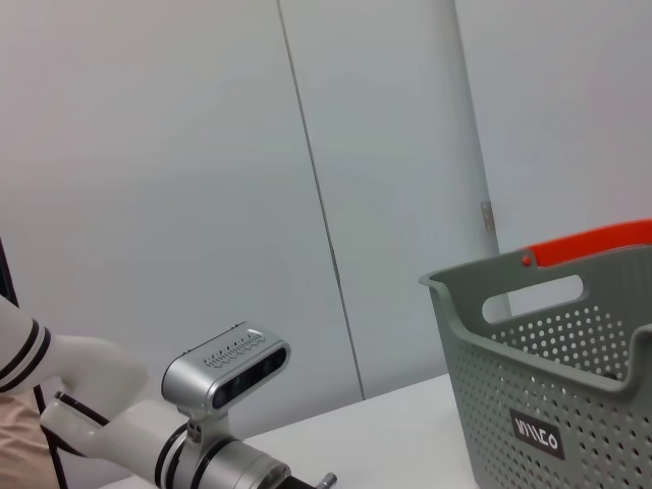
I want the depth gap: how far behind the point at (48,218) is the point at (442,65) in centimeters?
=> Looks like 13.7 cm.
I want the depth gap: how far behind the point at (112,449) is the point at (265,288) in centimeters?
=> Looks like 35.8 cm.
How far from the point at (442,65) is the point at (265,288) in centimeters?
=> 41.3 cm or so.
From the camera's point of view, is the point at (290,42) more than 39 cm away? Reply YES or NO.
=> YES
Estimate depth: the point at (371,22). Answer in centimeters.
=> The camera is 87.0 cm from the point at (371,22).
